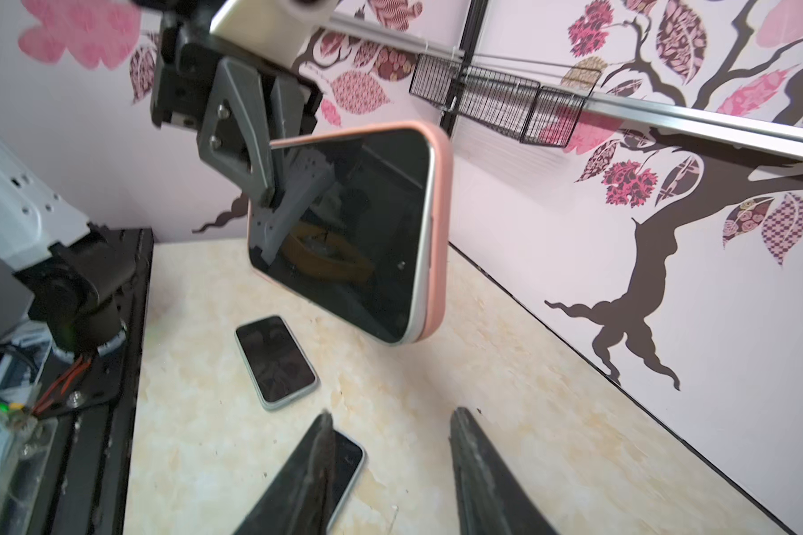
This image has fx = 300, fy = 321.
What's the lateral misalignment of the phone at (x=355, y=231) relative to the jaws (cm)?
1.6 cm to the left.
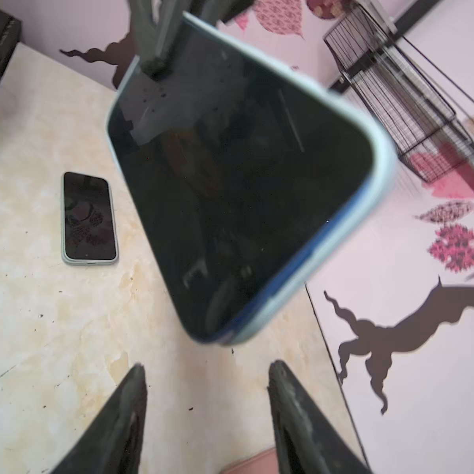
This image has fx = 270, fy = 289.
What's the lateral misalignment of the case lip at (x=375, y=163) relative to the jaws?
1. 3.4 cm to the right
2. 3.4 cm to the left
1
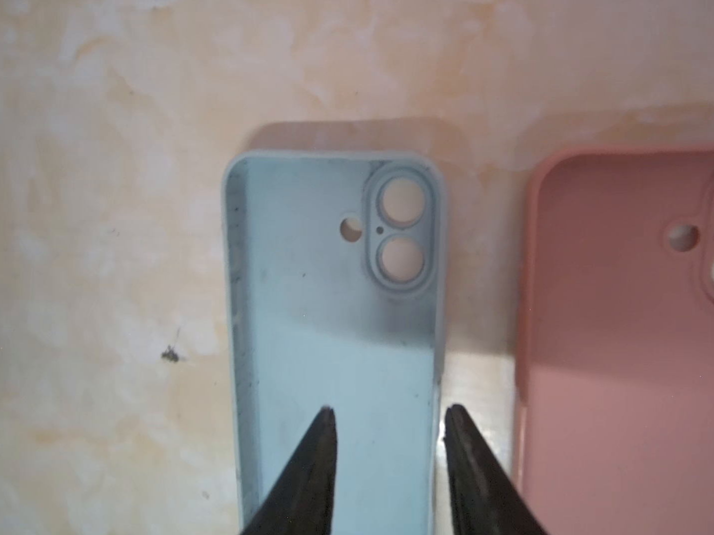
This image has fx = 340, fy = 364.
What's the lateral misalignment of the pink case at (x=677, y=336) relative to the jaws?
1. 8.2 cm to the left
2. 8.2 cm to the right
2
